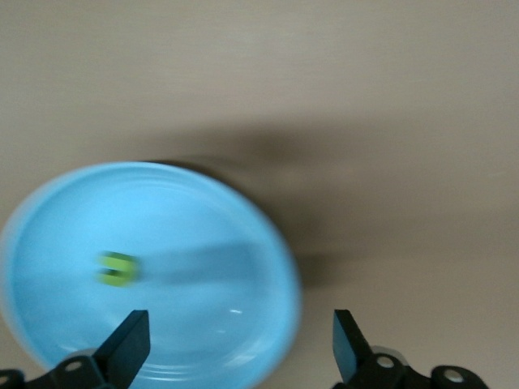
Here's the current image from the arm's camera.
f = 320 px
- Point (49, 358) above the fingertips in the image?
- No.
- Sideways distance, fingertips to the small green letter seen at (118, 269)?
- Best guess: 9 centimeters to the left.
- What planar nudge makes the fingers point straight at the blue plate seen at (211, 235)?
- Needs 3 centimeters to the left and 3 centimeters up to point at the blue plate seen at (211, 235).
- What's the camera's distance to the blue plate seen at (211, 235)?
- Roughly 22 centimeters.
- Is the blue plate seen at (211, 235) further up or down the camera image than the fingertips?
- In the camera image, the blue plate seen at (211, 235) appears further up.
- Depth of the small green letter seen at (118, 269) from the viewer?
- Roughly 23 centimeters.
